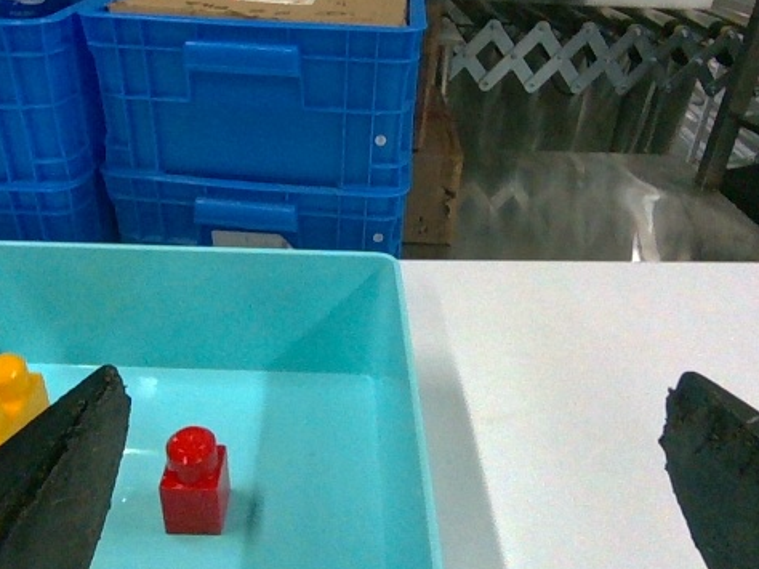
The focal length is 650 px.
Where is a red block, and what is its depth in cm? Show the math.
Location: (192, 484)
Edge pixels: (195, 427), (195, 532)
Span in pixels = 532 − 427 = 105 px
Actual span ≈ 5.9 cm
Depth = focal length × actual span ÷ span in pixels = 650 × 5.9 ÷ 105 = 36.5 cm
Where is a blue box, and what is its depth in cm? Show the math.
Location: (276, 103)
Edge pixels: (105, 104), (414, 79)
Span in pixels = √((414 − 105)² + (104 − 79)²) = 310 px
Actual span ≈ 29.9 cm
Depth = focal length × actual span ÷ span in pixels = 650 × 29.9 ÷ 310 = 62.7 cm
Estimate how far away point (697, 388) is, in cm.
9.4
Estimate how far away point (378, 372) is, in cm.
45.0
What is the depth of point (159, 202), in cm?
66.6
